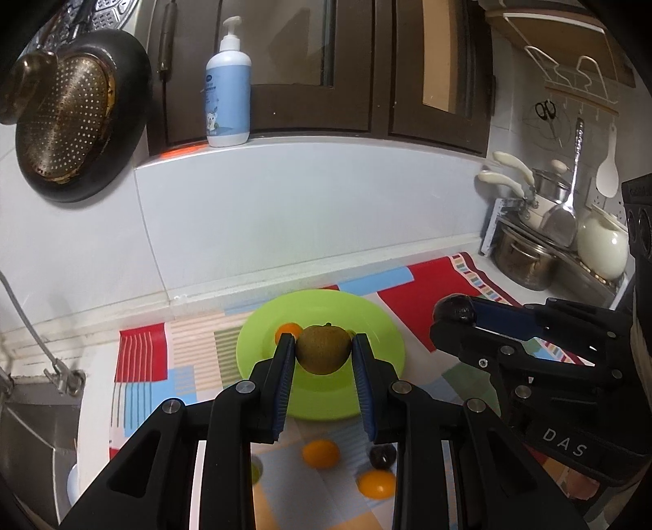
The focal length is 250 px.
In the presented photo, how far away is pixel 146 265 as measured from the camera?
0.953ft

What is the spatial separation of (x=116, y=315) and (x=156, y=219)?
0.576 feet

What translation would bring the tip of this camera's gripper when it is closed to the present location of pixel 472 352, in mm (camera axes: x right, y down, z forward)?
(72, 2, -30)

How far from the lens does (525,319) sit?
0.344 ft

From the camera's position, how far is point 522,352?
8.2 cm

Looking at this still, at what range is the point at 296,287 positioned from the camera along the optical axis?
401mm

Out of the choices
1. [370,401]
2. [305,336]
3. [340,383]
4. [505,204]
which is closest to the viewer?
[370,401]

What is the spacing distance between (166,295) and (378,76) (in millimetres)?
509

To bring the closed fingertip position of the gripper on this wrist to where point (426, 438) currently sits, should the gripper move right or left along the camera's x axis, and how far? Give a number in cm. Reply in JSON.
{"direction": "right", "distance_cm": 2.9}

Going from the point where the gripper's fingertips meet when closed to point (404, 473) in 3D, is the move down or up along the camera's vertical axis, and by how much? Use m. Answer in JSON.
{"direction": "down", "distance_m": 0.016}

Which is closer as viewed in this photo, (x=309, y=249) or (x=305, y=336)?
(x=305, y=336)

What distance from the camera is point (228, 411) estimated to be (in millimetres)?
66

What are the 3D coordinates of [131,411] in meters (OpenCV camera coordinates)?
(-0.238, 0.167, 0.207)

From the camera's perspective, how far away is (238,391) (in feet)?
0.248

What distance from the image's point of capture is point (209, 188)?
0.917 ft

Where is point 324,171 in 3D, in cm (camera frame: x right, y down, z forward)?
(0.3, -14.9, 33.2)

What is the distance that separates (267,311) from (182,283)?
5.42 inches

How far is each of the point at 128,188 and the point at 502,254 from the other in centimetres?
74.7

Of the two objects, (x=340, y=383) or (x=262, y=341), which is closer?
(x=340, y=383)

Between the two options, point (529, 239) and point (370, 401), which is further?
point (529, 239)

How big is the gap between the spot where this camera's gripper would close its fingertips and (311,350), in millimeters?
22

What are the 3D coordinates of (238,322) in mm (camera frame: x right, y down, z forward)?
(-126, 68, 353)

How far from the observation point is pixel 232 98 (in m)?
0.233

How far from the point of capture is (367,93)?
0.345m

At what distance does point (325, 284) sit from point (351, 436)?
0.251m

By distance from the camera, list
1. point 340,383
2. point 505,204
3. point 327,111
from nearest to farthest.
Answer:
point 340,383
point 327,111
point 505,204

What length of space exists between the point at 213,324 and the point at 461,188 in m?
0.544
